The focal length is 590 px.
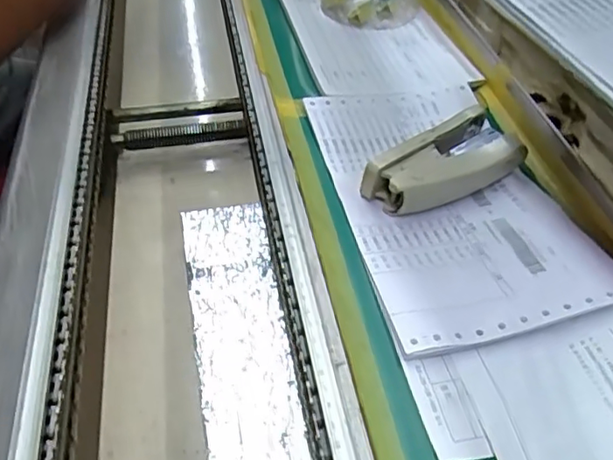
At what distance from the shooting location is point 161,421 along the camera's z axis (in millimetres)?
405

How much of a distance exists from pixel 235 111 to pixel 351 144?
0.216 meters

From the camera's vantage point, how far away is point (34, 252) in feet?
1.204

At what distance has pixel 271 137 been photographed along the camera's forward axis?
0.451 m

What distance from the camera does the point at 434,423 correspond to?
0.936 ft

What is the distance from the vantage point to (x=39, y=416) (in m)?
0.300

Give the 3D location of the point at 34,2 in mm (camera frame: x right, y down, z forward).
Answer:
(-294, -246, 643)

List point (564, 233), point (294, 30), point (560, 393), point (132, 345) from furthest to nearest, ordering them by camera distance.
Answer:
point (294, 30) > point (132, 345) > point (564, 233) > point (560, 393)

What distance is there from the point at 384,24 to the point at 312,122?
0.575ft

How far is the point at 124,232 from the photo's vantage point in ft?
1.762

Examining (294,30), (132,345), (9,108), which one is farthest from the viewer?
(9,108)

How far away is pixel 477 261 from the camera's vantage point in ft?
1.174

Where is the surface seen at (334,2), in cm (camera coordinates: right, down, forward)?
(2.8, -22.9, 59.9)

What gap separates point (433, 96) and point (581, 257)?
0.606ft

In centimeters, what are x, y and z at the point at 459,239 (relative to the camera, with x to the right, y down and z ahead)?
(9.6, 0.6, 37.4)

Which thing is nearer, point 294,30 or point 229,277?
point 229,277

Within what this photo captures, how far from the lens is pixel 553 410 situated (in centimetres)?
29.2

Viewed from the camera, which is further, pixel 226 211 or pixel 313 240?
pixel 226 211

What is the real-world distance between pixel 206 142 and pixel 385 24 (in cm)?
20.8

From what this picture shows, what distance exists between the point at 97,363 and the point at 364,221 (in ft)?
0.824

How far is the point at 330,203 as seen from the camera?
387 millimetres

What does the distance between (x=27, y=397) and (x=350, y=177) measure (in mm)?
236
